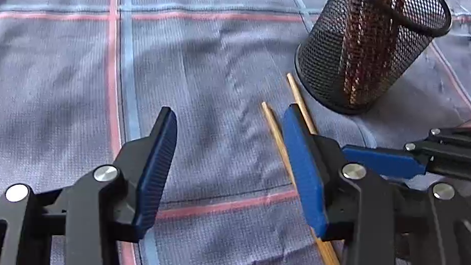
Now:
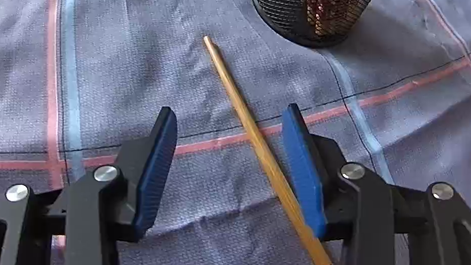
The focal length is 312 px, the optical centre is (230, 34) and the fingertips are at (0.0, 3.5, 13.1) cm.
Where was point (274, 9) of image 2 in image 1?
[314, 79]
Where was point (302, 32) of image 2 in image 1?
[338, 100]
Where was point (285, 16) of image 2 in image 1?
[324, 86]
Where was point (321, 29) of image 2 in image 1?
[355, 99]
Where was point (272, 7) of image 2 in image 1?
[313, 77]
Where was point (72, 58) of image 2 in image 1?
[134, 117]
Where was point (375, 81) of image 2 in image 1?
[396, 145]
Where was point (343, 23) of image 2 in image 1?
[374, 95]
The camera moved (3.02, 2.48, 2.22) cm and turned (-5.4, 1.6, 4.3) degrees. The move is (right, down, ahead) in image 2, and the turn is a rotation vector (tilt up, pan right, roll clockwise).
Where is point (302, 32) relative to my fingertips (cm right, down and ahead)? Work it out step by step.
Same point in image 1: (338, 100)
Lens distortion: too large to triangulate
Estimated depth ≈ 20.2 cm
Right of the camera = (x - centre x) * depth / focal length = (302 - 230) * 20.2 / 312 = 4.7 cm
Down from the camera = (y - centre y) * depth / focal length = (32 - 34) * 20.2 / 312 = -0.1 cm
From the fingertips = (right, down, depth) - fingertips = (4.7, -0.1, 20.2) - (0.0, 3.5, 13.1) = (4.7, -3.6, 7.1) cm
Would closing now pinch that exact spot? no
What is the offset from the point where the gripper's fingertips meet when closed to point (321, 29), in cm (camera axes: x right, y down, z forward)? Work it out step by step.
Same point in image 1: (355, 99)
Lens distortion: too large to triangulate
Estimated depth ≈ 19.7 cm
Right of the camera ≈ 6.0 cm
Down from the camera ≈ -0.4 cm
From the fingertips = (right, down, depth) - fingertips = (6.0, -0.4, 19.7) - (0.0, 3.5, 13.1) = (6.0, -3.9, 6.6) cm
Would closing now pinch that exact spot? no
